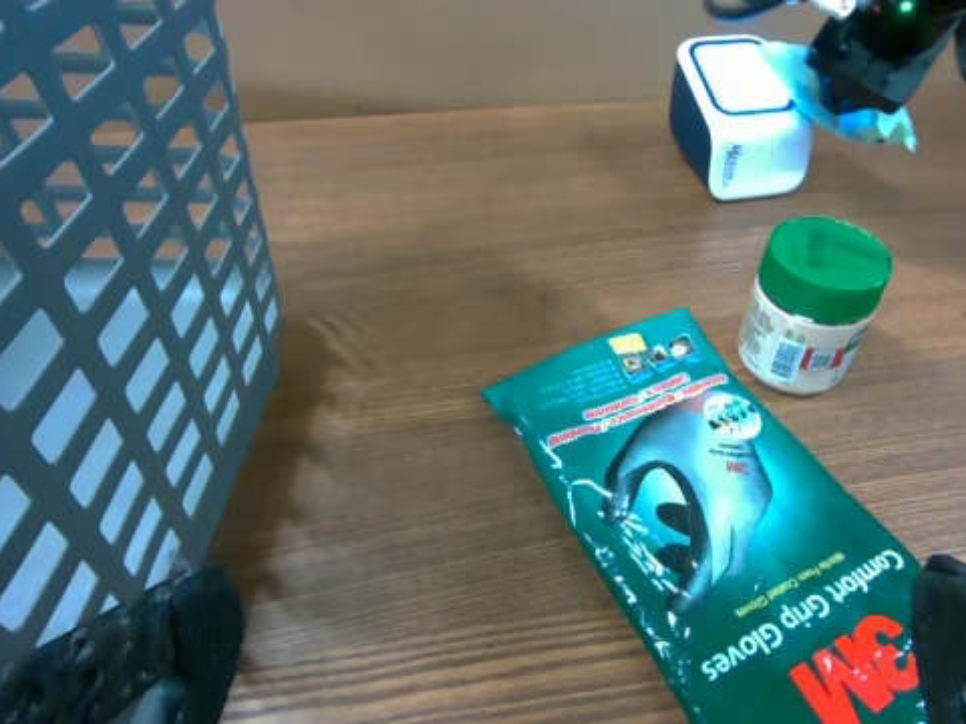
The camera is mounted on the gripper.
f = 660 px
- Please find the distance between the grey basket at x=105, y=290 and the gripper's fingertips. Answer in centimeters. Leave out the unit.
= 18.0
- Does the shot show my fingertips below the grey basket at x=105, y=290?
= yes
